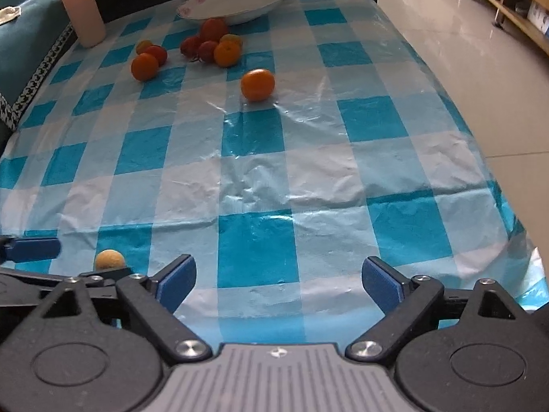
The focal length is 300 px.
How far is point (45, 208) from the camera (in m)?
0.247
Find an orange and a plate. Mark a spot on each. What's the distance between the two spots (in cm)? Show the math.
Orange: at (257, 84), depth ≈ 28.0 cm
Plate: at (239, 1), depth ≈ 44.1 cm
Gap across the image ≈ 23.1 cm
Depth gap = 44.1 - 28.0 = 16.1 cm
Distance = √(gap across the image² + depth gap²) = √(23.1² + 16.1²) = 28.2 cm
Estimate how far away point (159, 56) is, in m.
0.350
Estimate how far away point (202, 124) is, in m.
0.285
